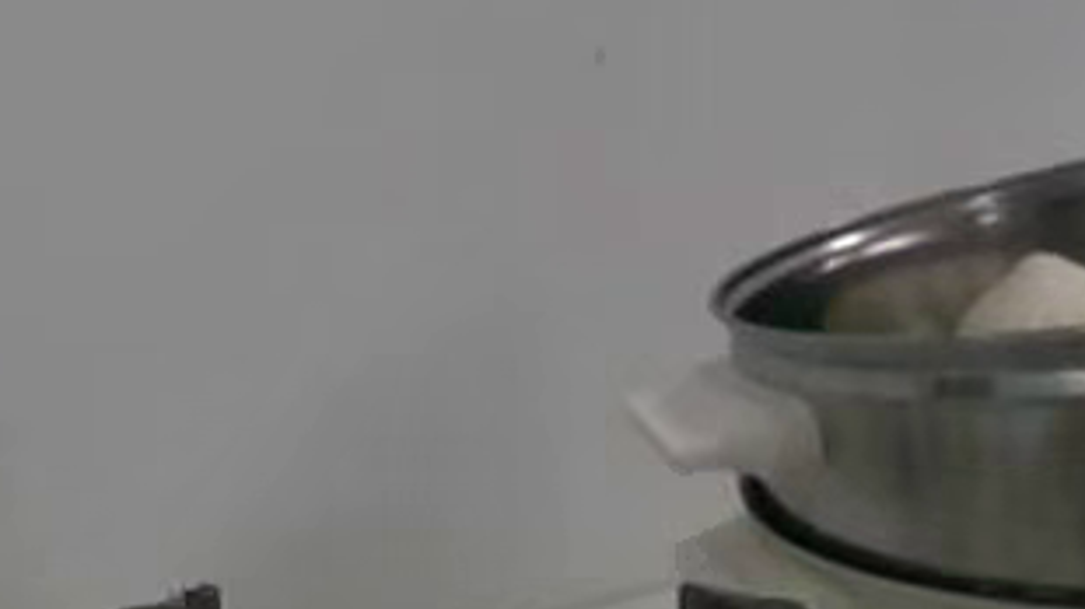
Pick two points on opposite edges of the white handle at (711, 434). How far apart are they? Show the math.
Real size ≈ 4.3 cm
Endpoints: (662, 454), (798, 400)
Size in the image = √((798 − 662)² + (454 − 400)²) = 146 px
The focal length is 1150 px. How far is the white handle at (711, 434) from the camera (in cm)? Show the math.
Depth = focal length × real size / size in the image = 1150 × 4.3 / 146 = 33.9 cm
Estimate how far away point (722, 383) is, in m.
0.375
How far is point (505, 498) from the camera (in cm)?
69.7
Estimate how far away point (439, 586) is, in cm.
70.6
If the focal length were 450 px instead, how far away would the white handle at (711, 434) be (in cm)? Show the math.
Depth = focal length × real size / size in the image = 450 × 4.3 / 146 = 13.3 cm
